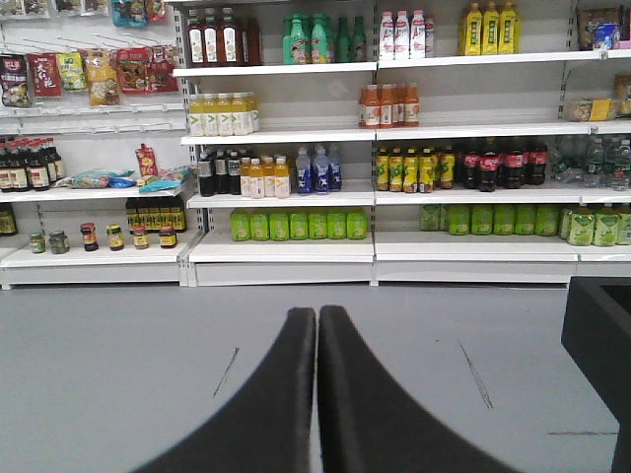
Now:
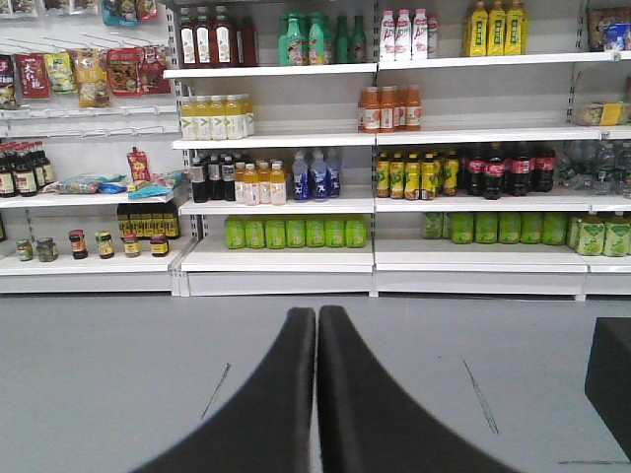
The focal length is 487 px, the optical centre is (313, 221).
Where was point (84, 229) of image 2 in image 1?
[95, 222]
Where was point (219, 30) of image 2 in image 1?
[226, 30]
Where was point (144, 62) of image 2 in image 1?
[153, 61]
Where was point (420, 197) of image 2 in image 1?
[418, 190]
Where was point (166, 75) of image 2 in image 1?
[174, 74]
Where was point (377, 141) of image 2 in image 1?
[377, 136]
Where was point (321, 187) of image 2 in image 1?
[324, 181]
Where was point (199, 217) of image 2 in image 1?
[205, 210]
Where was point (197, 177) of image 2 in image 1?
[204, 172]
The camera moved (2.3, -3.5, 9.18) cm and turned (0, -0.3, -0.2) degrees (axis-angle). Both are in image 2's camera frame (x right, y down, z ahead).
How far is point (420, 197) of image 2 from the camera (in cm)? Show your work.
Same point in image 1: (418, 190)
Lens distortion: small
Corrected for the turn = (418, 190) rotated by (0, 0.3, 0.2) degrees = (421, 190)
Disparity in y = 190 − 197 = -7 px, too small to triangulate
Depth by eye ≈ 214.6 cm
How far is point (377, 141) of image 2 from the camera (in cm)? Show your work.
Same point in image 1: (377, 136)
Lens distortion: small
Corrected for the turn = (377, 136) rotated by (0, 0.3, 0.2) degrees = (380, 136)
Disparity in y = 136 − 141 = -5 px, too small to triangulate
Depth by eye ≈ 204.4 cm
